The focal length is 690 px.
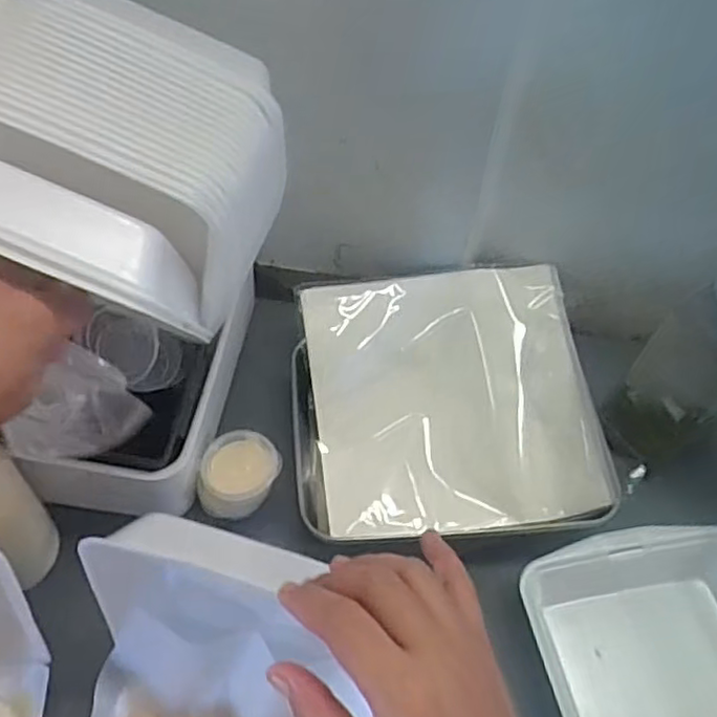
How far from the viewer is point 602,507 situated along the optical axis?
54.3cm

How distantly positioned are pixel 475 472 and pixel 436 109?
29.3cm

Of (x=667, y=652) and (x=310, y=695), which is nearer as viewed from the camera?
(x=310, y=695)

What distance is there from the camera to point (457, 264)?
652 millimetres

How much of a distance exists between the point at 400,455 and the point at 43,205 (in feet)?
1.14

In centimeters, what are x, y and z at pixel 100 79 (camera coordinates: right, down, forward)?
(-14.6, -15.7, 39.1)

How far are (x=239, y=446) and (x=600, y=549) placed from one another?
293mm

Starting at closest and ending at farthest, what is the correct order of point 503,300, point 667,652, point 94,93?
1. point 94,93
2. point 667,652
3. point 503,300

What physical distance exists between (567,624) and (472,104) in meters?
0.40

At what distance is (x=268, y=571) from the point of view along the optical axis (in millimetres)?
357

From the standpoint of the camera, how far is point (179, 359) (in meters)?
0.51

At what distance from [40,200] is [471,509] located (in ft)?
1.30

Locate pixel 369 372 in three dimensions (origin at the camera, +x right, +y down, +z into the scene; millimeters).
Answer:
(10, 12, 608)

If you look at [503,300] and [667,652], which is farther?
[503,300]

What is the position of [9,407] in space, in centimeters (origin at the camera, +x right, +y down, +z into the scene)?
(-17.6, 2.5, 35.1)

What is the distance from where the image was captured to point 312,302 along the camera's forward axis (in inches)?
24.50

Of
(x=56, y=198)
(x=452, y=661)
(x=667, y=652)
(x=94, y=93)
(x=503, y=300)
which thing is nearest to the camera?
(x=452, y=661)

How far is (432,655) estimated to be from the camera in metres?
0.29

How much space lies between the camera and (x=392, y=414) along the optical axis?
0.60 meters

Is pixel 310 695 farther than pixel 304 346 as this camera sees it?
No

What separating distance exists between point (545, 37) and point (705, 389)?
0.959ft

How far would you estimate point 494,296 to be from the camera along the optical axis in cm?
63.2

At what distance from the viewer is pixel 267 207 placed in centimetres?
47.3
